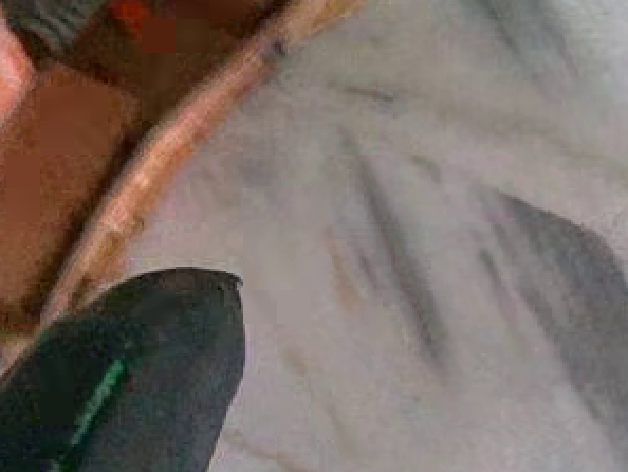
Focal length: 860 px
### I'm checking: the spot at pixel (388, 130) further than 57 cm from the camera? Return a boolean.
true

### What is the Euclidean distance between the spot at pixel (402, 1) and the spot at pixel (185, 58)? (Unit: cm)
23.6 cm

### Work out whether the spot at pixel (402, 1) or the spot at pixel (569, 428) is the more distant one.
The spot at pixel (402, 1).

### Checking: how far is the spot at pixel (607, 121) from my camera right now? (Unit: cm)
Roughly 86.2 cm from the viewpoint.

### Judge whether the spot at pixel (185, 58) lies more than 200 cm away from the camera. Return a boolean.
false

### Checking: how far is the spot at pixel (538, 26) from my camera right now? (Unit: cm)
Somewhere near 90.6 cm.

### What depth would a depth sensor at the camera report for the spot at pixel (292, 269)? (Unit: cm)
80.1 cm from the camera.

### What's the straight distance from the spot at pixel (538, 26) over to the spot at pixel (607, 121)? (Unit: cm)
I'd say 13.2 cm.

